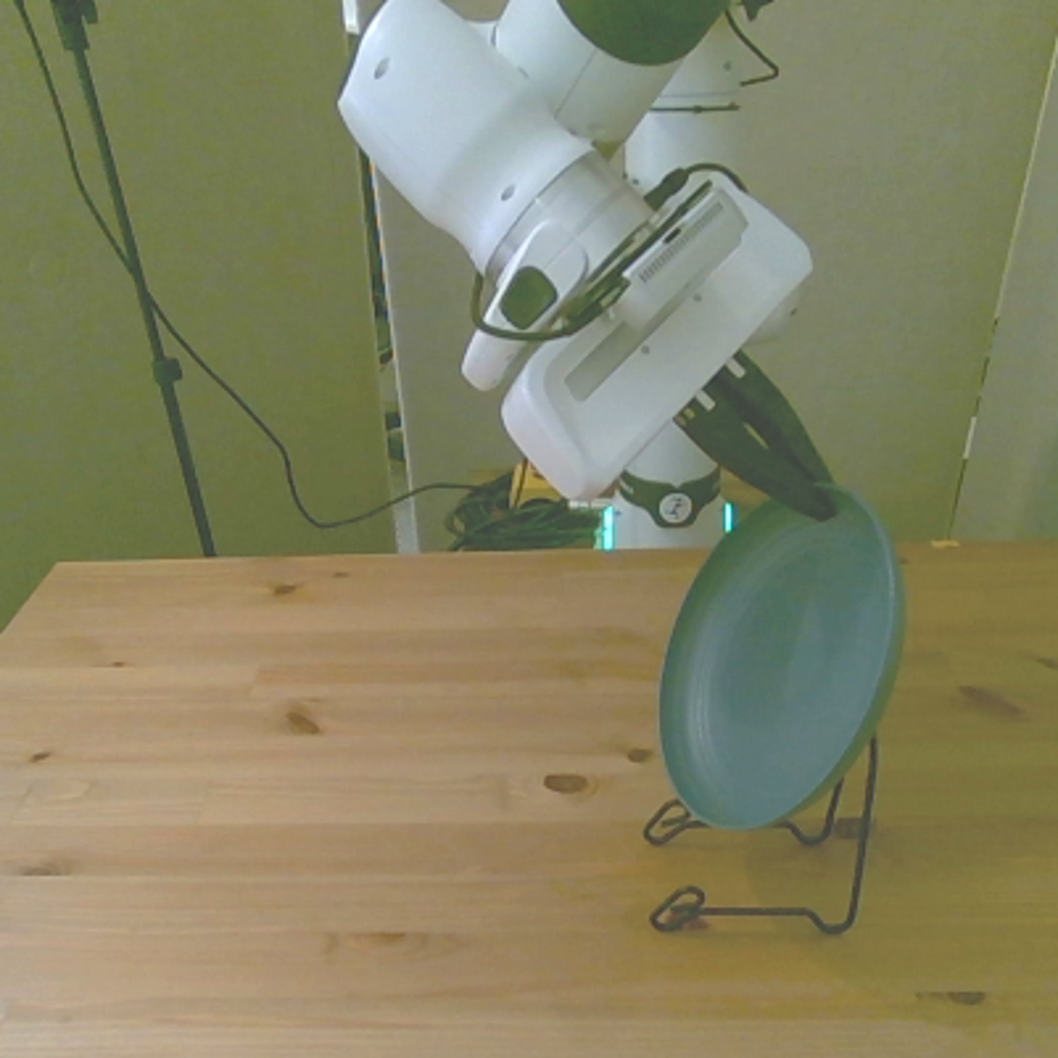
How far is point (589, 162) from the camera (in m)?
0.516
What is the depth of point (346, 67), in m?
0.521
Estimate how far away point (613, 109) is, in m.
0.554
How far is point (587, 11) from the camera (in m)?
0.508
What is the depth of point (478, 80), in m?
0.504
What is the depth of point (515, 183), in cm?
51.0
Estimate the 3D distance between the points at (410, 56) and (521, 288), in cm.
12.5
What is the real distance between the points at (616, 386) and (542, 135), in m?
0.129
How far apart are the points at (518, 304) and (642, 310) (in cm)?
7.5
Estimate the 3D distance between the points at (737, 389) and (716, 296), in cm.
5.0
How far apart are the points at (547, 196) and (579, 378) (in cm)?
8.9
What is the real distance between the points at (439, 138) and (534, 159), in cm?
4.8
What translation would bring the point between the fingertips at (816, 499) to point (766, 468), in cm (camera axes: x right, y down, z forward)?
-3.2, -1.5, -1.7
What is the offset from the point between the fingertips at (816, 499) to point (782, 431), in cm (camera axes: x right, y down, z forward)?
-2.2, -3.6, -1.2
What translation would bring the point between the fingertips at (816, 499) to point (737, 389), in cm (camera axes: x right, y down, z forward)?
-4.7, -5.8, -1.5
